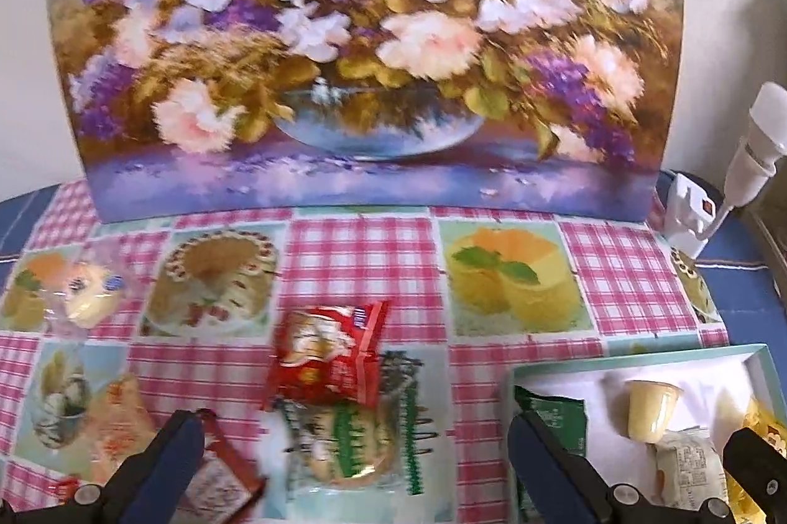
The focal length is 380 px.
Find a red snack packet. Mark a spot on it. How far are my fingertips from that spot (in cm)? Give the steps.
Where the fingertips would meet: at (352, 406), depth ≈ 13.1 cm
Red snack packet: at (325, 347), depth ≈ 21.5 cm
Forward = object depth - fingertip depth = 21.5 - 13.1 = 8.4 cm
Right of the fingertips ≈ -1.6 cm
Down from the fingertips ≈ -1.2 cm
Distance = √(forward² + right² + down²) = √(8.4² + (-1.6)² + (-1.2)²) = 8.6 cm
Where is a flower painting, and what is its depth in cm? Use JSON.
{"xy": [253, 42], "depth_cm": 24.1}
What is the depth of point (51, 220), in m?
0.385
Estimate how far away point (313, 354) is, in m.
0.219
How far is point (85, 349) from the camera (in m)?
0.274
